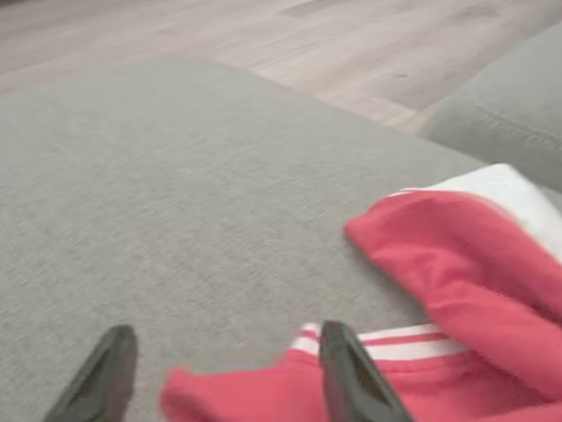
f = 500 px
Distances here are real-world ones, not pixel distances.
Between the point at [8, 255] and the point at [484, 292], the distance is 21.8 centimeters.
The camera sees the point at [433, 8] at a depth of 192.9 centimeters.
The real-world distance between the point at [469, 330] and the point at [534, 241] is approximately 4.7 centimeters.
Out of the point at [172, 185] and the point at [484, 292], the one further from the camera is the point at [172, 185].
Measured from the camera, the closer of the point at [8, 255] and the point at [106, 316] is the point at [106, 316].
The distance of the point at [172, 185] from the point at [433, 8] is about 186.4 centimeters.
Relative to the camera, the point at [469, 330] sits at a depth of 18.2 centimeters.
